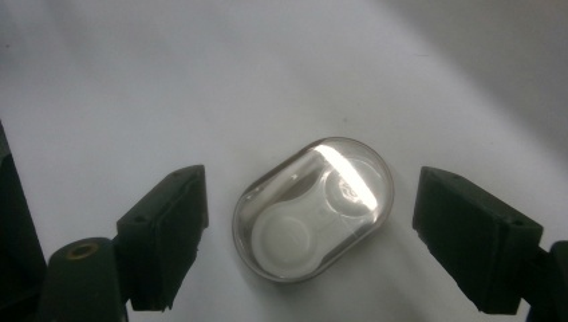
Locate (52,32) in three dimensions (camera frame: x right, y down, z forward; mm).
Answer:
(-133, -74, 167)

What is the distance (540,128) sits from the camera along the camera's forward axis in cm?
13.0

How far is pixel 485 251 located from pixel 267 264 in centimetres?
6.2

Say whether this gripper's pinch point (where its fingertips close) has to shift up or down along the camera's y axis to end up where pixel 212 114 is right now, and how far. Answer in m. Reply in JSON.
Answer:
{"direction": "up", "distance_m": 0.029}

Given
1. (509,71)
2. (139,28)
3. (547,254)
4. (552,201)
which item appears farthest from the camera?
(139,28)

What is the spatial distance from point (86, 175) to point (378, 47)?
157mm

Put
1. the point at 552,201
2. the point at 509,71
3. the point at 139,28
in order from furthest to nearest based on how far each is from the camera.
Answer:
the point at 139,28 > the point at 509,71 > the point at 552,201

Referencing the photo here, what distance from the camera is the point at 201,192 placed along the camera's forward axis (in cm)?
8.9

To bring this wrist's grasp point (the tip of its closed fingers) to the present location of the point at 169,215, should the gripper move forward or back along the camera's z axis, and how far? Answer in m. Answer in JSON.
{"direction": "back", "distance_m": 0.044}

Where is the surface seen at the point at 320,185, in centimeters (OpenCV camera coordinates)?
(1.4, 0.9, 10.7)

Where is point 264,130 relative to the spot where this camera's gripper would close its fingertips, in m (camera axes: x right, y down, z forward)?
(-0.018, -0.021, 0.025)

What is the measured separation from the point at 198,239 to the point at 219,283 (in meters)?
0.039

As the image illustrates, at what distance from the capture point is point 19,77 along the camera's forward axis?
0.157 m

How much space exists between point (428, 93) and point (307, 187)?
8.1 cm

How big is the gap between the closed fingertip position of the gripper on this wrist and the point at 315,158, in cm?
0.8

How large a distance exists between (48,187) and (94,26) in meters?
0.096

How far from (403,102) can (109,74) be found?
15.3 centimetres

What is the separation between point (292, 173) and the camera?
11.0 centimetres

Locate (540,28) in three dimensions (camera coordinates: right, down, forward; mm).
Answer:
(132, -68, 149)

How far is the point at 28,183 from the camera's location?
0.447 ft

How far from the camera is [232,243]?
0.396 feet

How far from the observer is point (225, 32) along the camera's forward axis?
6.29 inches

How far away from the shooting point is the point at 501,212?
0.064 m

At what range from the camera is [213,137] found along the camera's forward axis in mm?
138

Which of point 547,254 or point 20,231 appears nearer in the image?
point 547,254

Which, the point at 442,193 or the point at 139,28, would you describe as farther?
the point at 139,28
